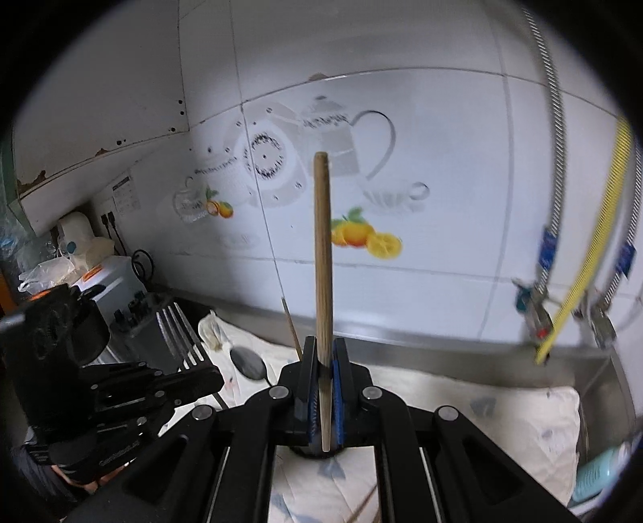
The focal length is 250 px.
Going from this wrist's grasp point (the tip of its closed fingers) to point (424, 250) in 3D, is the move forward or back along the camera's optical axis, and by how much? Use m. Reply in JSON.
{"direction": "forward", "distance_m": 0.161}

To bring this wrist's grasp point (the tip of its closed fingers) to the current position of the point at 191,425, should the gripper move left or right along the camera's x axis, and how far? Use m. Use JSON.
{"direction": "left", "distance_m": 0.041}

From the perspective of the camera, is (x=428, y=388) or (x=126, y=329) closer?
(x=428, y=388)

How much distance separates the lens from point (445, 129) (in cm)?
20.5

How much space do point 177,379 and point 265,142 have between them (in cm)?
29.7

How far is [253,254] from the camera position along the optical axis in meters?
0.41

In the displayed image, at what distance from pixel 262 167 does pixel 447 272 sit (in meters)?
0.29

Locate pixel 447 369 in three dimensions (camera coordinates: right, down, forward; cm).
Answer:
(19.8, 14.7, 33.9)

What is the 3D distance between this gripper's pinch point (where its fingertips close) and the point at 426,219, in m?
0.21

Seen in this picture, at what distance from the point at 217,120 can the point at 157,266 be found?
482 mm

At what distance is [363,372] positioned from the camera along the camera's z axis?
0.10 meters

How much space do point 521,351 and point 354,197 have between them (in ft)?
1.12

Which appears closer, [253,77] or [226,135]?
[253,77]

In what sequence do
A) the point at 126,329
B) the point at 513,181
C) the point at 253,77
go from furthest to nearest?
the point at 126,329 → the point at 253,77 → the point at 513,181

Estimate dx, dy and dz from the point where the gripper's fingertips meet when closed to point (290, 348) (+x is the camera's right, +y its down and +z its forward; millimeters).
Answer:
(-63, 100, 327)

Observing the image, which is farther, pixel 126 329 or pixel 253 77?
pixel 126 329

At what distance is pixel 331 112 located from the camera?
0.24 metres

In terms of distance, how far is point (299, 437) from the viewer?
0.07 meters

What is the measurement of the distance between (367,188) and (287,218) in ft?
0.41

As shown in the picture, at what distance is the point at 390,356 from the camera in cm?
37.2

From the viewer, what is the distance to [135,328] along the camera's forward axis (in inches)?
15.54

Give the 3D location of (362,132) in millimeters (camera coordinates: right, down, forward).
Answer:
(44, -164, 243)

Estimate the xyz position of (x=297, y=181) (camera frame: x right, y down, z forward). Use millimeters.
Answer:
(-34, -127, 307)

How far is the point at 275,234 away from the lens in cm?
36.9

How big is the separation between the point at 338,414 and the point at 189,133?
17.63 inches

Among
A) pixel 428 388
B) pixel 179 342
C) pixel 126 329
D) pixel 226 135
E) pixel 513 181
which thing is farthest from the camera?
pixel 126 329

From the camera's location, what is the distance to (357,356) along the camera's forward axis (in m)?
0.40
